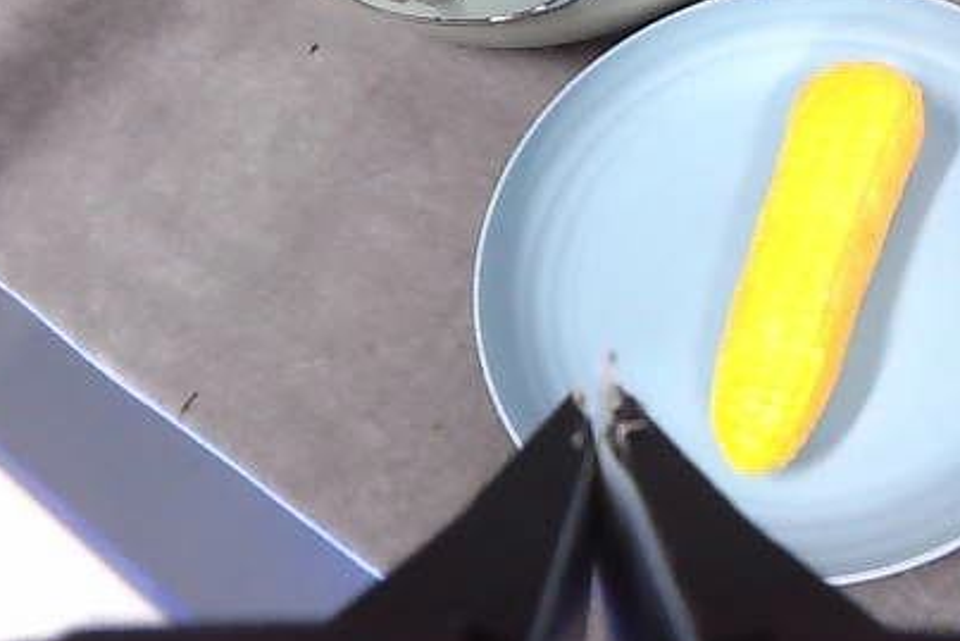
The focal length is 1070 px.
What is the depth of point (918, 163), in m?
0.351
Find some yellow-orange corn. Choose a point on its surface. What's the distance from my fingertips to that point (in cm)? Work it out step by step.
Where the fingertips would meet: at (599, 418), depth ~ 13.4 cm
Yellow-orange corn: at (853, 137), depth ~ 32.0 cm
Ahead = object depth - fingertip depth = 32.0 - 13.4 = 18.6 cm
Right of the fingertips ~ 7.6 cm
Down from the fingertips ~ -4.8 cm
Straight-line distance = sqrt(ahead**2 + right**2 + down**2) = sqrt(18.6**2 + 7.6**2 + (-4.8)**2) = 20.7 cm
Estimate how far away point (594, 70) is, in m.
0.381
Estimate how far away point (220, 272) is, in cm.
42.0
